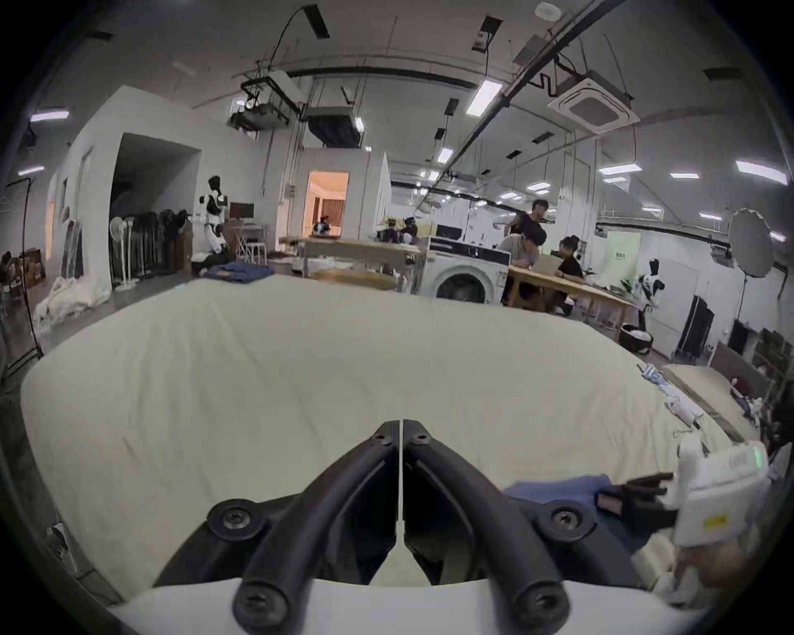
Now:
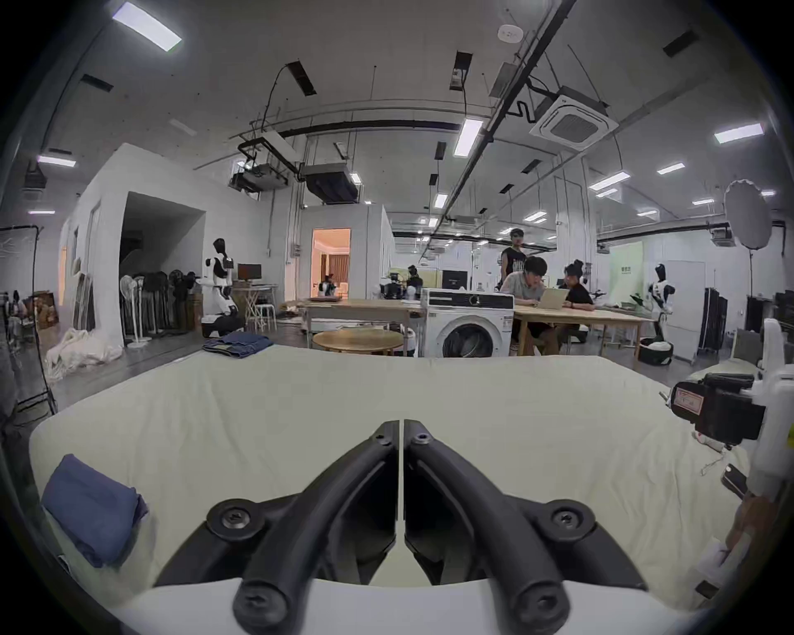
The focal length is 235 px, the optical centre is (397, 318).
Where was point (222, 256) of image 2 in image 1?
[216, 193]
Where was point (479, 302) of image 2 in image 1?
[478, 254]
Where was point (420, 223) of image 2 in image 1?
[420, 176]
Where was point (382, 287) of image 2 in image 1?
[378, 232]
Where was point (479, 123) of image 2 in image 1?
[497, 86]
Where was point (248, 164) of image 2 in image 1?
[249, 103]
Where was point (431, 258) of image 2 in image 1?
[426, 211]
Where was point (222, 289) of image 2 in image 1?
[214, 227]
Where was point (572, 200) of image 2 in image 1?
[578, 178]
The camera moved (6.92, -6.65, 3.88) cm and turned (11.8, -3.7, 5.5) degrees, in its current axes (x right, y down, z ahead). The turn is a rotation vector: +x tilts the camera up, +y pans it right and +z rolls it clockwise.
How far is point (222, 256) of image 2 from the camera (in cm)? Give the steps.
Same point in image 1: (216, 193)
Lens distortion: too large to triangulate
Depth by eye ≈ 289.6 cm
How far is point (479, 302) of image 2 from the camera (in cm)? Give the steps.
Same point in image 1: (478, 254)
Lens distortion: small
Without the rotation = (478, 254) rotated by (-11.8, 3.7, -5.5) degrees = (488, 295)
Disparity in x = 488 − 479 = 9 px, too small to triangulate
Depth by eye ≈ 142.8 cm
